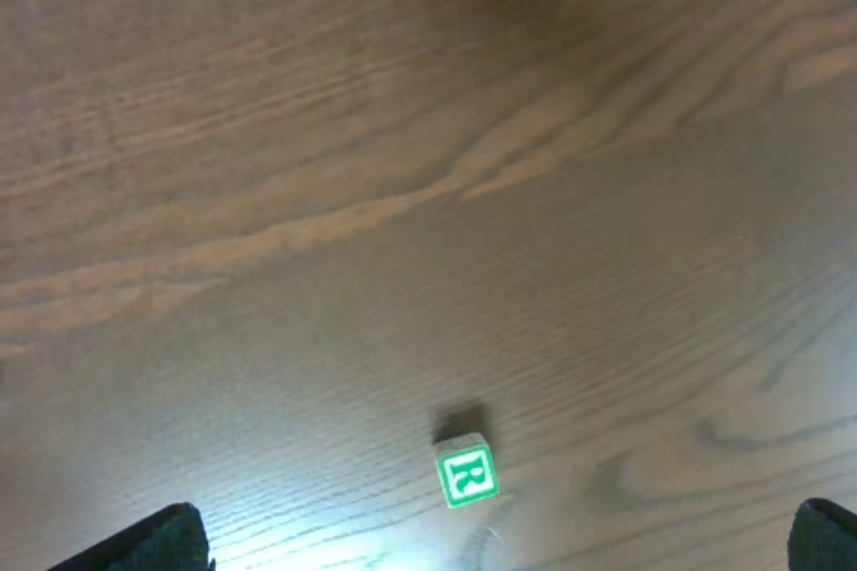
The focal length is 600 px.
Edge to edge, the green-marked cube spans three centimetres.
